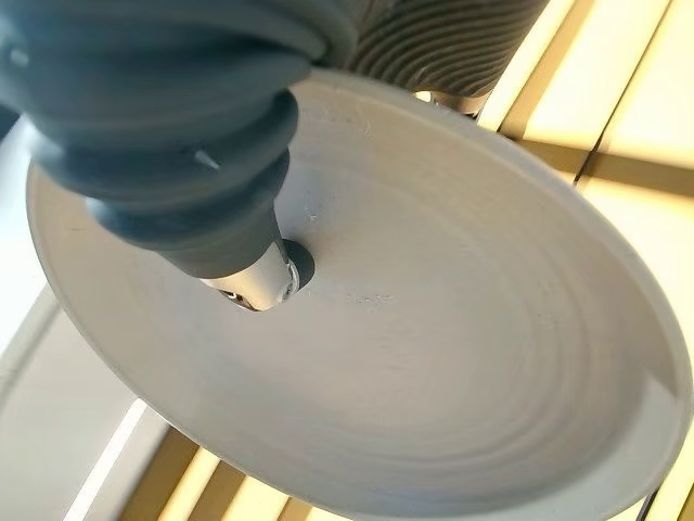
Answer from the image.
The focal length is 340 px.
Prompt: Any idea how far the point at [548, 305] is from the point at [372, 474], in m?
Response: 0.149 m

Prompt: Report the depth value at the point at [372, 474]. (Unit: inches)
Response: 7.9 in

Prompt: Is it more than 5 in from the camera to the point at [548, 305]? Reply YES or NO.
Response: NO

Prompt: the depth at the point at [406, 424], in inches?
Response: 7.2 in

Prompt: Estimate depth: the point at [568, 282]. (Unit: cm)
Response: 9.2 cm

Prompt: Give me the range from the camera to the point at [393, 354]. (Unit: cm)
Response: 15.5 cm

